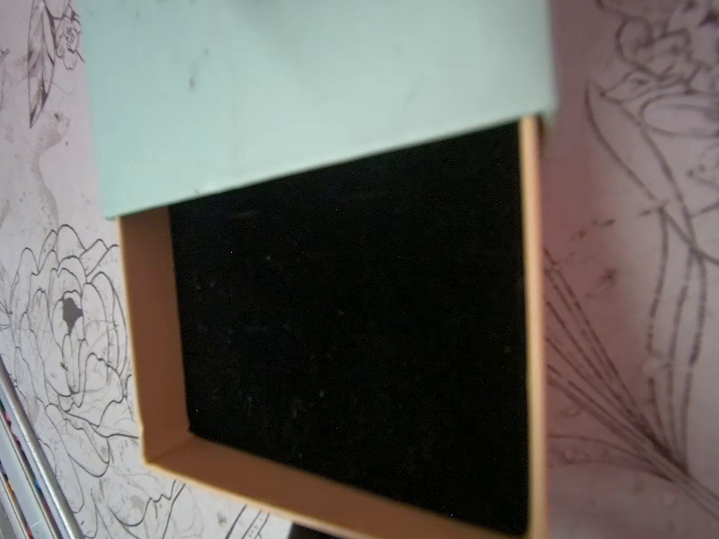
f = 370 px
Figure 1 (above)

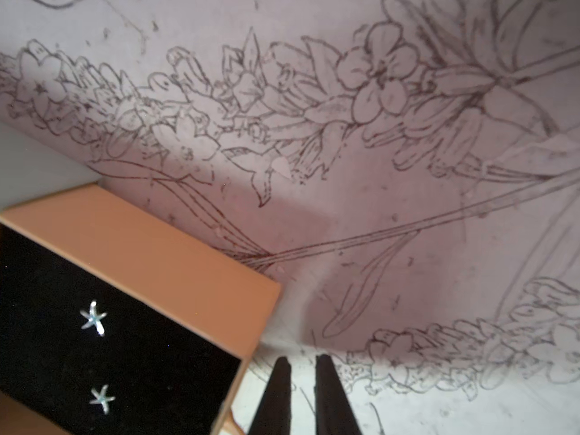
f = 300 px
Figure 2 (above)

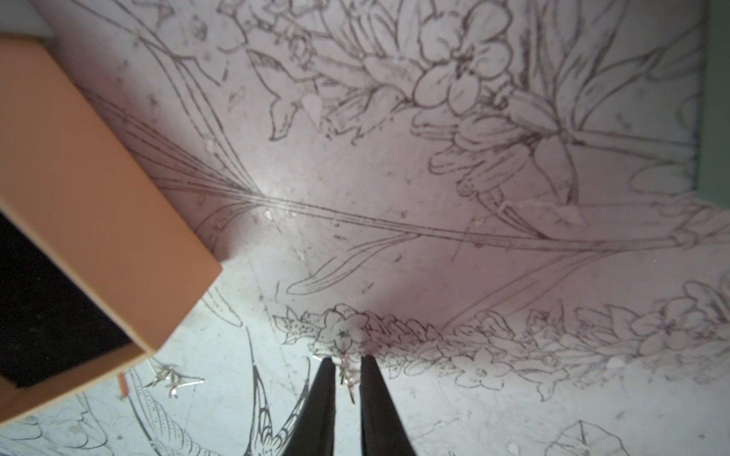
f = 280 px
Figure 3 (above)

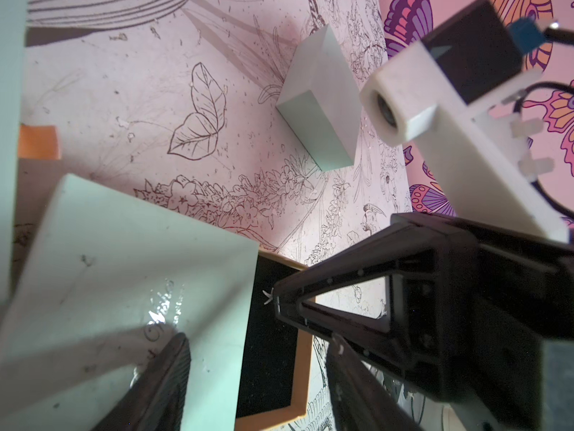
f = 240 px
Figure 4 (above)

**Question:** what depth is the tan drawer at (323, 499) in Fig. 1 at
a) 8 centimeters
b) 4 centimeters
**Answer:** a

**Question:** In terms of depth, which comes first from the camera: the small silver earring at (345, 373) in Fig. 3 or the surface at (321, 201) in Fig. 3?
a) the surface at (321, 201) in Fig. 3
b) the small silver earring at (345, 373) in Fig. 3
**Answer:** a

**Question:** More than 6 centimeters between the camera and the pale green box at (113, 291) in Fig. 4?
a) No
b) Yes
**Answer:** b

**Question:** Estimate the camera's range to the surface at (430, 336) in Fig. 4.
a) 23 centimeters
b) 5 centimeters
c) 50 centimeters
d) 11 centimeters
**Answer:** d

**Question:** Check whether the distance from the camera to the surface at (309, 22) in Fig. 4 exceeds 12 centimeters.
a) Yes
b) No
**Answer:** a

